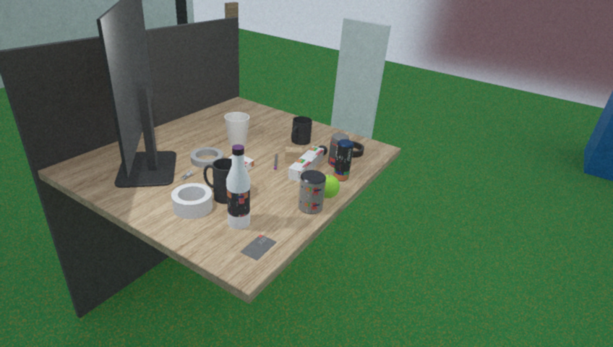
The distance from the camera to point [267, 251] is 99.5 cm.
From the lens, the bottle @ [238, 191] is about 100.1 cm away.
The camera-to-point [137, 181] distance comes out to 120.7 cm.
